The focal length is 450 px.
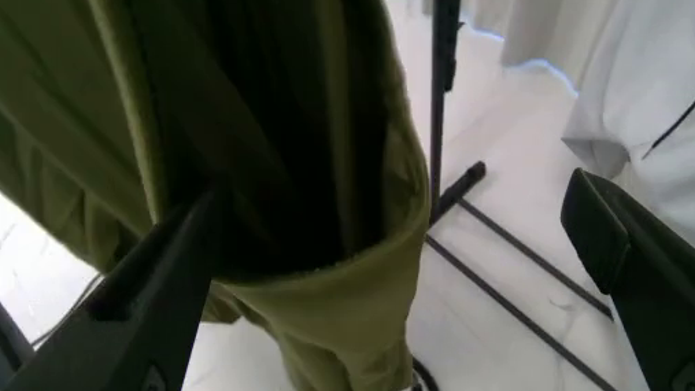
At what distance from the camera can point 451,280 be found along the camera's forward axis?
43.50 inches

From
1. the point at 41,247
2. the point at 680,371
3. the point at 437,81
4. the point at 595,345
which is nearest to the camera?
the point at 680,371

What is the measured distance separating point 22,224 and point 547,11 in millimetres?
1668

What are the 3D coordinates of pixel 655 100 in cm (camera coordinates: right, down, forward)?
(37.5, -11.5, 51.3)

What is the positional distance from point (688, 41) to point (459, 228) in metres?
0.74

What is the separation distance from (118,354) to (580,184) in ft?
0.45

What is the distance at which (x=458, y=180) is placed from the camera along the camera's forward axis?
1216mm

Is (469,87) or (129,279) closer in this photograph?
(129,279)

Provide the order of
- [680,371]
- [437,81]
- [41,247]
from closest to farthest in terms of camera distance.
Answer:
[680,371], [437,81], [41,247]

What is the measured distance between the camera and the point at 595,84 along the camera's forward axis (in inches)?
26.13

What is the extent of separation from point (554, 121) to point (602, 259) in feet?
4.45

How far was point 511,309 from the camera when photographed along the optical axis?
1041mm

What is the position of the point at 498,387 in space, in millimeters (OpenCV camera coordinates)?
(335, 424, 958)

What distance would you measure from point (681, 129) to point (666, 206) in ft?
0.27

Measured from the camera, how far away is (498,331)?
3.356ft

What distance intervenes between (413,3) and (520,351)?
1326 millimetres

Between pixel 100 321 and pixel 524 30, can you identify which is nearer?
pixel 100 321

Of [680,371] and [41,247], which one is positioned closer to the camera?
[680,371]

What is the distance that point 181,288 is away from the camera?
0.12 metres

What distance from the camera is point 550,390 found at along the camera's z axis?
94.2 centimetres

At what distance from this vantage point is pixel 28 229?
4.242ft

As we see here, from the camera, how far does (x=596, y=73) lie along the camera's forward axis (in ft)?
2.16

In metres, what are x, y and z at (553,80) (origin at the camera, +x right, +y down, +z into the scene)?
(0.683, -0.382, 1.425)
